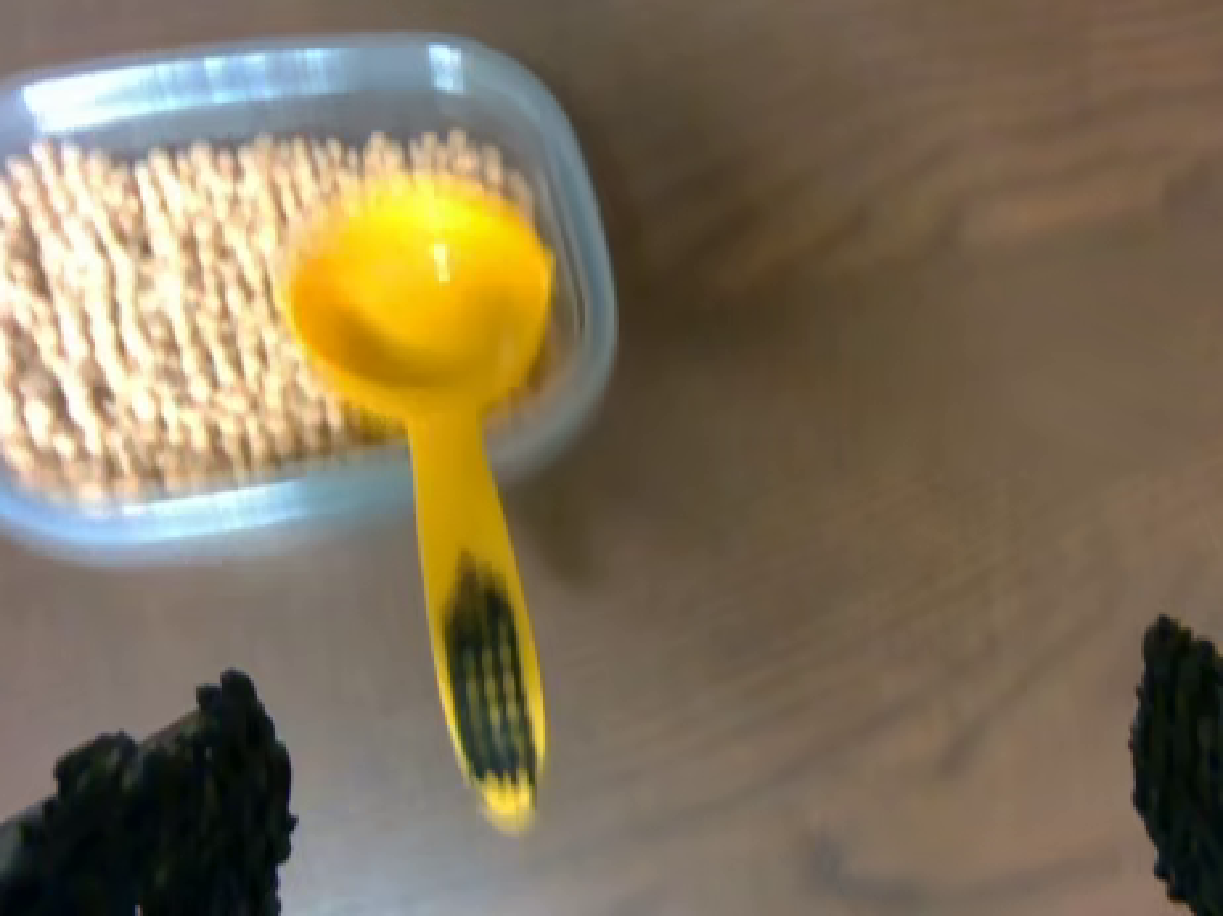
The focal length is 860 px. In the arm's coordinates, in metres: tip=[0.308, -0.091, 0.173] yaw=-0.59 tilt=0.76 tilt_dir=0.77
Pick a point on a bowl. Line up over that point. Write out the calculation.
Bowl: at (403, 83)
Where the gripper would land: (565, 727)
Offset right in the image ≈ -0.057 m
Offset up in the image ≈ 0.168 m
Image right, in the arm's axes = (cos(yaw), sin(yaw)) = (cos(-0.59), sin(-0.59)) = (0.831, -0.556)
Image up, in the arm's axes = (-sin(yaw), cos(yaw)) = (0.556, 0.831)
Move = offset right × image right + offset up × image up = -0.057 × (0.831, -0.556) + 0.168 × (0.556, 0.831) = (0.046, 0.171) m
Goal = tip + move = (0.308, -0.091) + (0.046, 0.171) = (0.354, 0.080) m
Distance to move = √(0.046² + 0.171²) = 0.177 m
Lined up to begin with (within 0.02 m)? 0.177 ≥ 0.02, so no
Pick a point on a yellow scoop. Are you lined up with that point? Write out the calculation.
Yellow scoop: at (419, 279)
Where the gripper would land: (565, 727)
Offset right in the image ≈ -0.048 m
Offset up in the image ≈ 0.115 m
Image right, in the arm's axes = (cos(yaw), sin(yaw)) = (cos(-0.59), sin(-0.59)) = (0.831, -0.556)
Image up, in the arm's axes = (-sin(yaw), cos(yaw)) = (0.556, 0.831)
Move = offset right × image right + offset up × image up = -0.048 × (0.831, -0.556) + 0.115 × (0.556, 0.831) = (0.024, 0.122) m
Goal = tip + move = (0.308, -0.091) + (0.024, 0.122) = (0.332, 0.031) m
Distance to move = √(0.024² + 0.122²) = 0.124 m
Lined up (within 0.02 m)? 0.124 ≥ 0.02, so no
